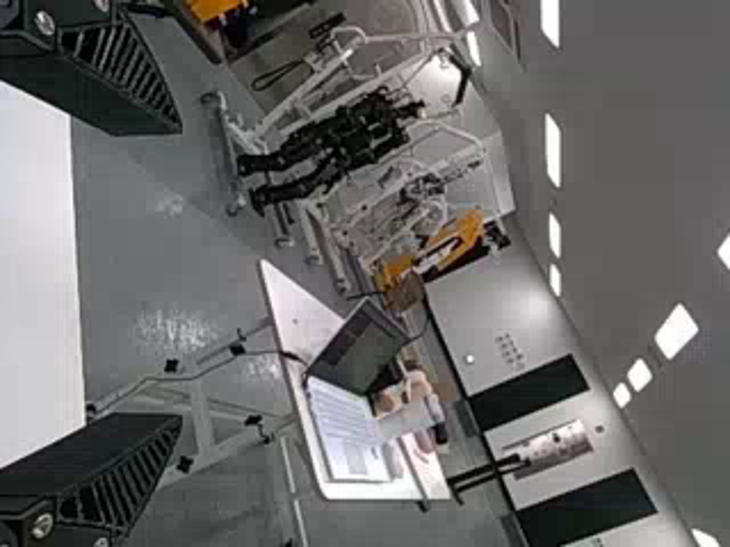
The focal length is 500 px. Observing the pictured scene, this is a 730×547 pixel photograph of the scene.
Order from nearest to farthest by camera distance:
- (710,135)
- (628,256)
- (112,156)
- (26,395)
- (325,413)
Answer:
(26,395)
(325,413)
(112,156)
(710,135)
(628,256)

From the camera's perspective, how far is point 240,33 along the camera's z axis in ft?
15.80

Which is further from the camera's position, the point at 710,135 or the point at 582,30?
the point at 582,30

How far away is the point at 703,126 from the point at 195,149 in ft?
9.99

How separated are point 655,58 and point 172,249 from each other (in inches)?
118.32

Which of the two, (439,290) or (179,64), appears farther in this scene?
(439,290)

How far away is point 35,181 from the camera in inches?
21.11

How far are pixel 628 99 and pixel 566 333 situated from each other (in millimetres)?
5488

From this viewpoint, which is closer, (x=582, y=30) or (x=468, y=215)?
(x=582, y=30)

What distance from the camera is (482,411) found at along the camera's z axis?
861.1cm

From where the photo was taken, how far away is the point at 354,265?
5.57 metres

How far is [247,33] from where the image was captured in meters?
4.82

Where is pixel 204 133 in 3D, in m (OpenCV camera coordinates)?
(-1.097, -0.957, 3.360)

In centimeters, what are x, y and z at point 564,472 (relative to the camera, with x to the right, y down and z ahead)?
(339.3, 340.3, 841.1)

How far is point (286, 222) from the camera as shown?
383.5 centimetres

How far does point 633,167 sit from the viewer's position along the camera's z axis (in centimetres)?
400.2

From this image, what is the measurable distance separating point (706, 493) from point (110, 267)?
23.934ft

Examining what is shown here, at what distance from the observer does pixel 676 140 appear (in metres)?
3.18

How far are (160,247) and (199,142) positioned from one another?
3.959 feet

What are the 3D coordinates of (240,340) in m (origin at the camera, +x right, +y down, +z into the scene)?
(-0.327, 0.177, 1.302)

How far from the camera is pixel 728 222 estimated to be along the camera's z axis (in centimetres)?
305.0

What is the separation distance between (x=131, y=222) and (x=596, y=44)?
3415mm

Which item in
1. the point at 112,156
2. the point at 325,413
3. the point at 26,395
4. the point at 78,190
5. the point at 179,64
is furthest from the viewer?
the point at 179,64
